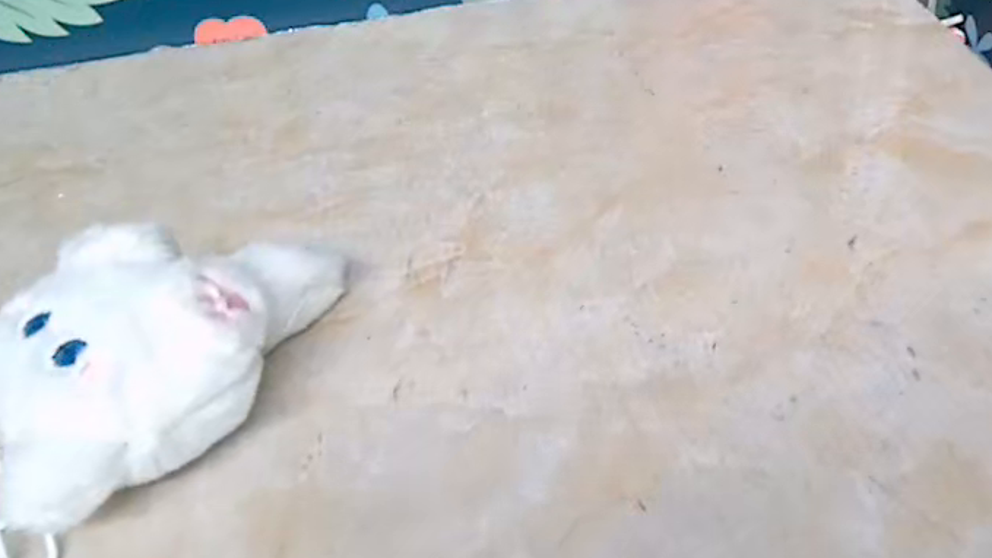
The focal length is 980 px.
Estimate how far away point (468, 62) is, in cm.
43.3
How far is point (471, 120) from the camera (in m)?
0.392
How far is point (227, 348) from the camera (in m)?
0.252
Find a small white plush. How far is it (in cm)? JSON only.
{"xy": [107, 373], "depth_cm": 23.8}
